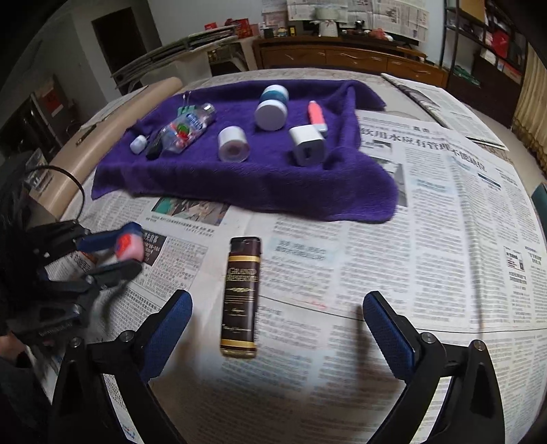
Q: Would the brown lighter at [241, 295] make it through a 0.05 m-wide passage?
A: yes
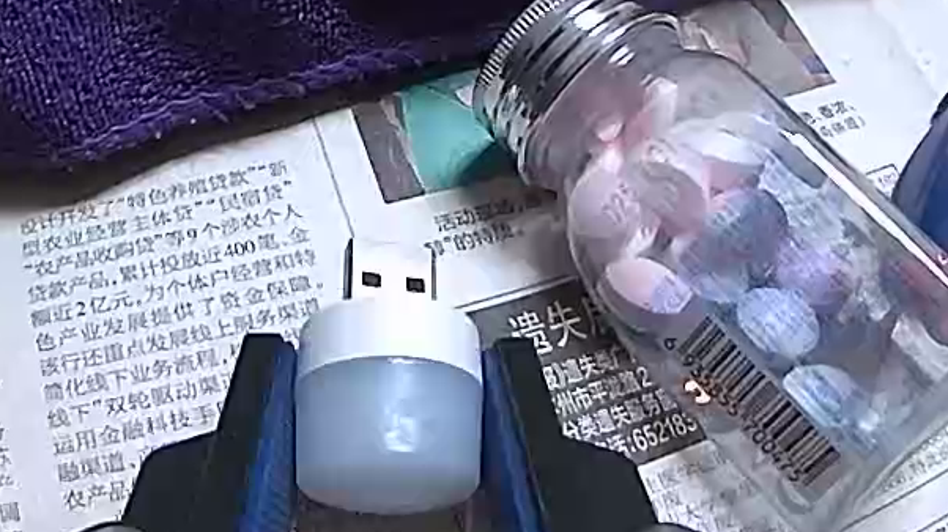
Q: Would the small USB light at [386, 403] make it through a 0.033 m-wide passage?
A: yes
